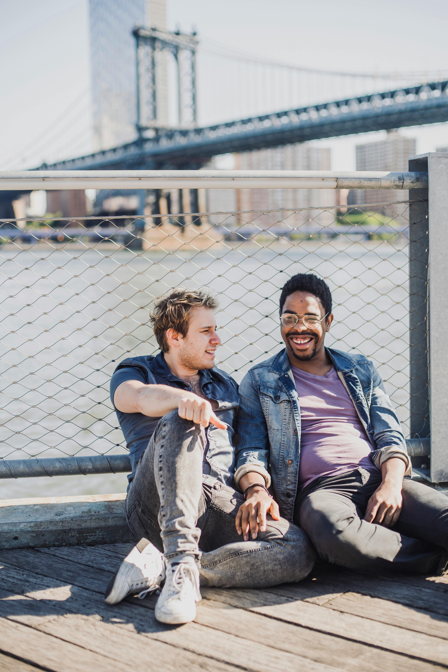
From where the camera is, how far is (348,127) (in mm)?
24234

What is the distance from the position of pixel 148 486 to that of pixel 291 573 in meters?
0.40

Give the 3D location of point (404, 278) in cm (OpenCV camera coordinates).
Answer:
(432, -137, 1453)

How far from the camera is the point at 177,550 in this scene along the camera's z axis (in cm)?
133

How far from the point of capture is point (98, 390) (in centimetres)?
670

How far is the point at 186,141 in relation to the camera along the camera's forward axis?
27703mm

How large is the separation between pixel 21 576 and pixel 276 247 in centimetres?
2449

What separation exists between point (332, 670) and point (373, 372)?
87cm

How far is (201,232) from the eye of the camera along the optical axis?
2051mm

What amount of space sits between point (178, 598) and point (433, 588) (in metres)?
0.61

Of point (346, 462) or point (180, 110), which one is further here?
point (180, 110)

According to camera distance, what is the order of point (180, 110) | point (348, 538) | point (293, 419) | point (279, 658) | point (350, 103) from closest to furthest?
point (279, 658) < point (348, 538) < point (293, 419) < point (350, 103) < point (180, 110)

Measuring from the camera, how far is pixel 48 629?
1.25 m

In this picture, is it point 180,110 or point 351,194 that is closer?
point 351,194

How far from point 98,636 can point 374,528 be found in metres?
0.67

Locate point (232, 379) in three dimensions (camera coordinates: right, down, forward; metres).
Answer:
(0.03, 0.13, 1.77)

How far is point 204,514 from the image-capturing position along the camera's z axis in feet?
4.88

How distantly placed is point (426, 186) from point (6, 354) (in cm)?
734

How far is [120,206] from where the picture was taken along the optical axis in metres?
36.9

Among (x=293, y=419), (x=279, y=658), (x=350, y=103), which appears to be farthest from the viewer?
(x=350, y=103)

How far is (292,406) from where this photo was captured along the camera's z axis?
5.53 feet

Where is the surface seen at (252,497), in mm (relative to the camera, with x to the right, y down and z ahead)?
(70, 396, 1485)

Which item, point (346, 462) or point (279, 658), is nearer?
point (279, 658)
